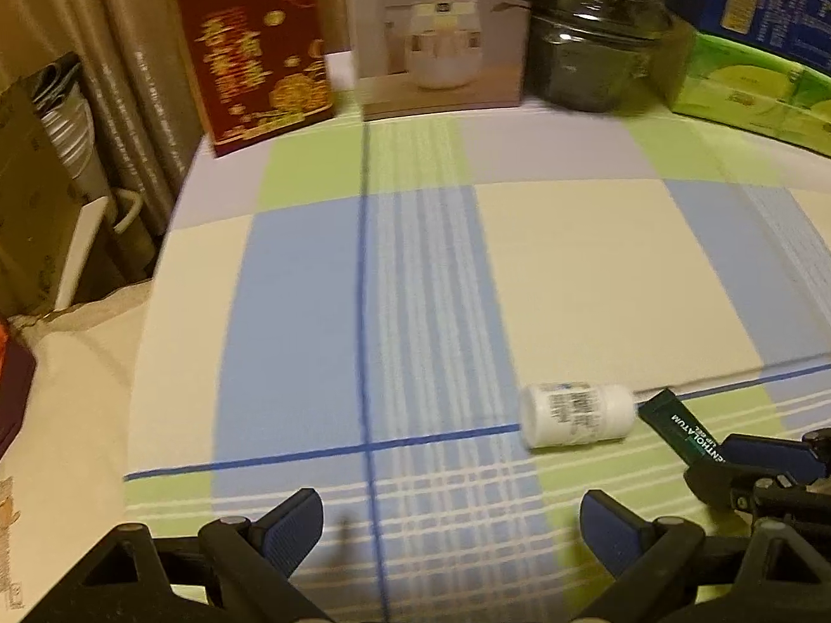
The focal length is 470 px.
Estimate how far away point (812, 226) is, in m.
0.293
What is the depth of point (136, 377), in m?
0.218
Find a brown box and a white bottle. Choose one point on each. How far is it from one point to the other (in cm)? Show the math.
Brown box: pixel (251, 33), depth ≈ 23.7 cm
White bottle: pixel (558, 414), depth ≈ 18.7 cm
Gap across the image ≈ 30.8 cm
Depth gap = 23.7 - 18.7 = 5.0 cm
Total distance = √(gap across the image² + depth gap²) = √(30.8² + 5.0²) = 31.2 cm
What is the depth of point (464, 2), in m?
0.257
